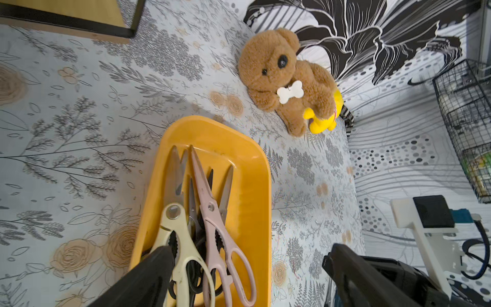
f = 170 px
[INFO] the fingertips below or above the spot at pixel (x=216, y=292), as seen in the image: above
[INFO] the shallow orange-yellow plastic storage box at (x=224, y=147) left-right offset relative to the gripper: left 3.8cm
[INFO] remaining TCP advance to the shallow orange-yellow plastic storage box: 18.6cm
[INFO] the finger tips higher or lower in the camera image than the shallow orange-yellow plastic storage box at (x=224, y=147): lower
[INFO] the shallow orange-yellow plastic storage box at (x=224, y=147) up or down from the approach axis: down
